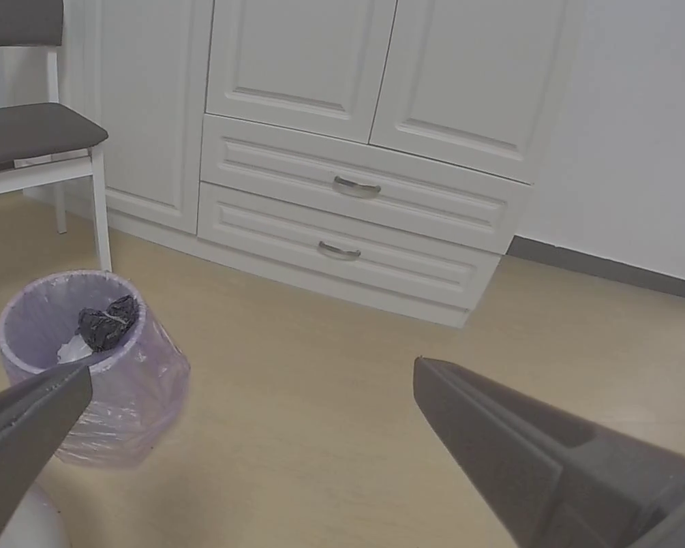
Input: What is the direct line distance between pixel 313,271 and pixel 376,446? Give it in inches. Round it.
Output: Approximately 19 inches.
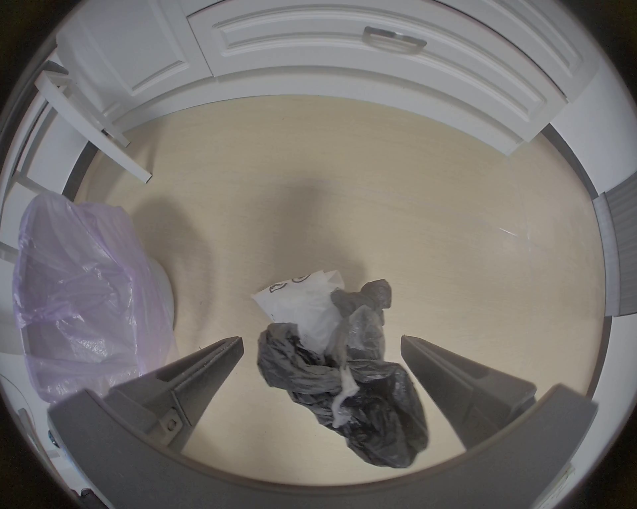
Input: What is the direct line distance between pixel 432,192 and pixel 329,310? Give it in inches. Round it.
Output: Approximately 11 inches.
